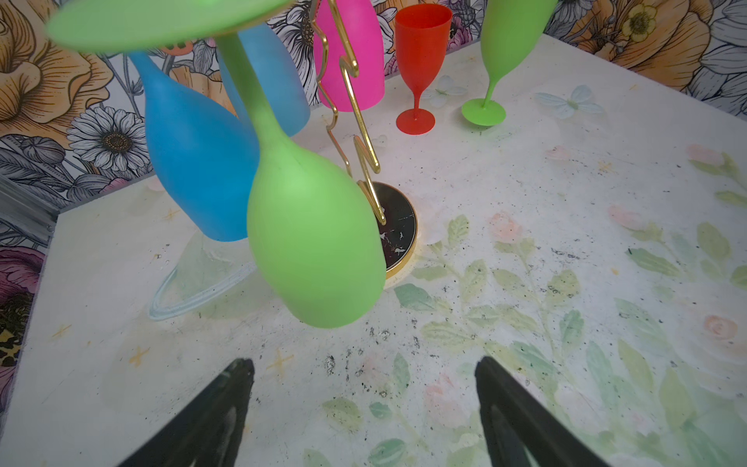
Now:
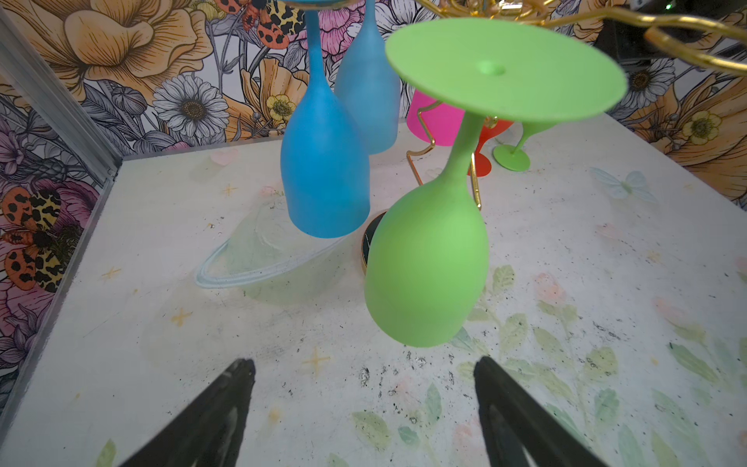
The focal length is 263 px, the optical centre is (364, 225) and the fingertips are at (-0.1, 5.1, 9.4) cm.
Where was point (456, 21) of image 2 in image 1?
out of view
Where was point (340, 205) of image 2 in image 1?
[234, 202]
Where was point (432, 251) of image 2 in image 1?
[293, 226]
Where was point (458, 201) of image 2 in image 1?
[283, 166]
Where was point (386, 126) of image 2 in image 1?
[290, 104]
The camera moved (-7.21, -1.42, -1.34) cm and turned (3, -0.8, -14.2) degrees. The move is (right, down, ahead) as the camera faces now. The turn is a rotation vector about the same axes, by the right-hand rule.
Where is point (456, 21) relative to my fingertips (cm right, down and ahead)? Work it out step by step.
In image 1: out of view, so can't triangulate
Estimated depth ≈ 11.1 cm
Right of the camera ≈ 3.9 cm
Down from the camera ≈ -8.0 cm
Offset = (right, down, depth) - fingertips = (3.9, -8.0, 11.1) - (-0.1, 5.1, 9.4) = (4.0, -13.1, 1.7) cm
Would the fingertips close on that exact spot? no
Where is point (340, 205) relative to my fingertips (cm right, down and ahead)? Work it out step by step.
In image 1: (234, 202)
Lens distortion: small
Corrected for the turn = (234, 202) rotated by (-3, 0.8, 14.2) degrees = (247, 185)
Parallax in x = 247 - 340 = -93 px
Pixels from centre = 247 - 364 = -117 px
Depth = (focal length × move right - pixels from centre × move ahead) / parallax = (263 × (-7.21) - (-117) × (-1.34)) / (-93) = (-1896.23 - 156.78) / (-93) = -2053.01 / (-93) = 22.1 cm
Right of the camera ≈ -2.0 cm
Down from the camera ≈ -1.5 cm
Offset = (right, down, depth) - fingertips = (-2.0, -1.5, 22.1) - (-0.1, 5.1, 9.4) = (-1.9, -6.6, 12.7) cm
Would the fingertips close on that exact spot? no
